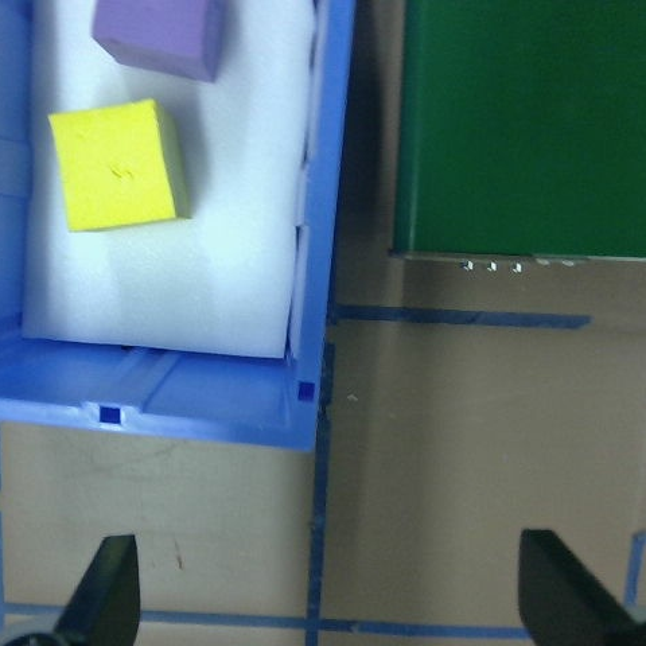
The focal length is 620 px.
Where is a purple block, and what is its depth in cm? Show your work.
Position in the image: (158, 30)
Edge pixels: (96, 41), (221, 41)
Size in pixels = 221 - 96 = 125 px
Real size: about 7.1 cm
Distance from the camera = focal length * real size / size in pixels = 620 * 7.1 / 125 = 35.2 cm
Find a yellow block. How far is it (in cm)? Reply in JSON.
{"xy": [117, 164], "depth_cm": 33.8}
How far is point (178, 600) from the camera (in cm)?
47.1
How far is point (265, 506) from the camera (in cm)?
45.9
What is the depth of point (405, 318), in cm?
43.5
